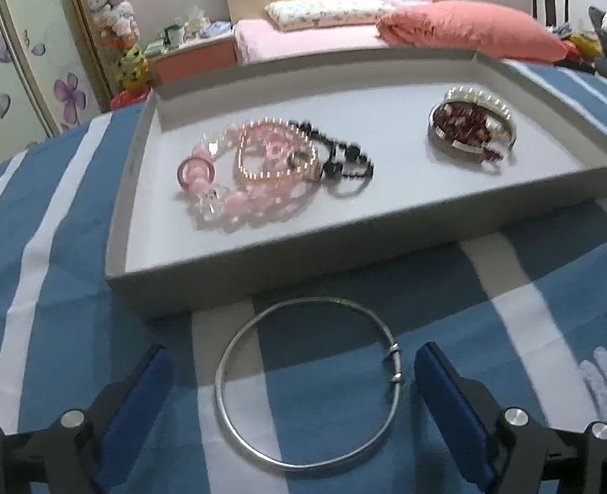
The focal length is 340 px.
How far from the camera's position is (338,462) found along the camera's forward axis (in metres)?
0.099

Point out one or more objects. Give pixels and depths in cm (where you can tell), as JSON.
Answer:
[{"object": "striped cloth", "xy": [545, 353], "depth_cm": 11.4}, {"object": "silver bangle", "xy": [307, 386]}]

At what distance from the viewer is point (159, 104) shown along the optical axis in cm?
25.1

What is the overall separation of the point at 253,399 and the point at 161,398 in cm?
3.4

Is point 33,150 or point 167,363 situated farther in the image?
point 33,150

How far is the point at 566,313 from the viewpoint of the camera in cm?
12.4

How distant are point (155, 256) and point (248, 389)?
3.35 inches

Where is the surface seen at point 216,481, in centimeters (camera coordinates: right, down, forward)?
(-3.0, 8.2, 9.5)

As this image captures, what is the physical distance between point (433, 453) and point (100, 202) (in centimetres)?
24.0

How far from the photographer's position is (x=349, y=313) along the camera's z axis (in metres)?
0.137

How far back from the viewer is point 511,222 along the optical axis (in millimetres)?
155

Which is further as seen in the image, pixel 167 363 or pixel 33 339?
pixel 33 339

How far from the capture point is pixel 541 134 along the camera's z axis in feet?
0.733

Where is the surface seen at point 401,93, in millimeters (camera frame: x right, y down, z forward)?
(86, -135, 268)

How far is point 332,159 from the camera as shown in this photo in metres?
0.201

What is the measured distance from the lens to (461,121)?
20.7 centimetres

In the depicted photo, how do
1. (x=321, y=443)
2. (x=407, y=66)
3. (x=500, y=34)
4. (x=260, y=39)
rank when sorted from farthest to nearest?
(x=260, y=39) → (x=500, y=34) → (x=407, y=66) → (x=321, y=443)

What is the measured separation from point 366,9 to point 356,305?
72.91 inches
